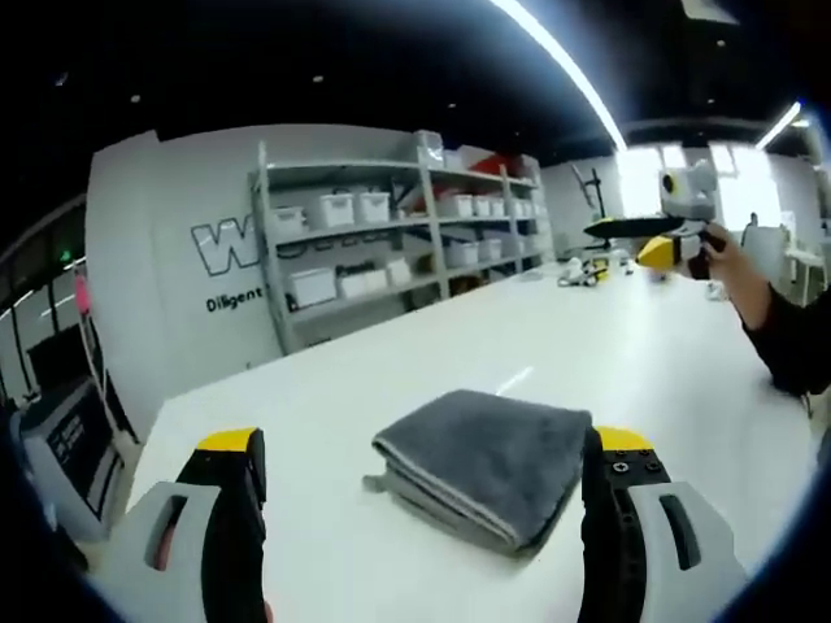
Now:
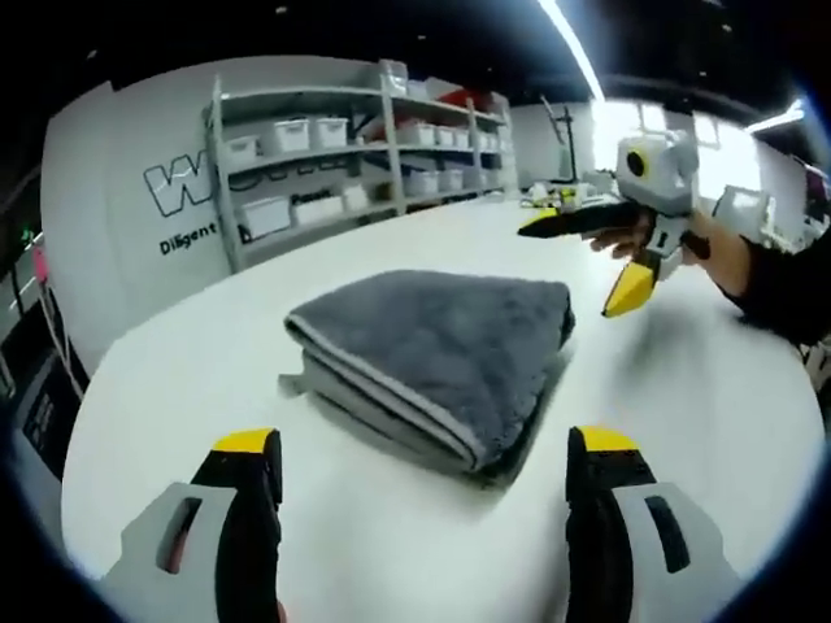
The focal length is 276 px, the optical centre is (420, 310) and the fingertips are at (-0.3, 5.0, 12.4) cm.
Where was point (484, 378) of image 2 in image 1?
[523, 494]
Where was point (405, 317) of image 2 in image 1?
[470, 444]
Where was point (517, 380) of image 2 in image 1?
[544, 495]
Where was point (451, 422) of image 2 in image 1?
[501, 523]
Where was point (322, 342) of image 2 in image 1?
[404, 460]
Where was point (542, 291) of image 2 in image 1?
[569, 419]
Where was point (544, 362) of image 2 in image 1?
[564, 481]
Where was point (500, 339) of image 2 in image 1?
[536, 463]
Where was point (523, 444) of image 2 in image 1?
[545, 531]
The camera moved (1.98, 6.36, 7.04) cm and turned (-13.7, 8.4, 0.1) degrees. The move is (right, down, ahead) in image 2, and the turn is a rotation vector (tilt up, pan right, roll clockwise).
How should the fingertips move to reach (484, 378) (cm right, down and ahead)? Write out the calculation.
In image 1: (523, 494)
Lens distortion: too large to triangulate
Depth: about 14.4 cm
Right of the camera: about 3.5 cm
Down from the camera: about 3.7 cm
From the fingertips = (right, down, depth) - fingertips = (3.5, 3.7, 14.4) - (-0.3, 5.0, 12.4) = (3.8, -1.3, 2.0) cm
Would the fingertips close on that exact spot? no
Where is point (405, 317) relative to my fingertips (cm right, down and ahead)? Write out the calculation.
In image 1: (470, 444)
Lens distortion: too large to triangulate
Depth: about 19.9 cm
Right of the camera = (x - centre x) * depth / focal length = (405 - 420) * 19.9 / 276 = -1.1 cm
Down from the camera = (y - centre y) * depth / focal length = (317 - 310) * 19.9 / 276 = 0.5 cm
From the fingertips = (right, down, depth) - fingertips = (-1.1, 0.5, 19.9) - (-0.3, 5.0, 12.4) = (-0.8, -4.5, 7.5) cm
Would the fingertips close on that exact spot? no
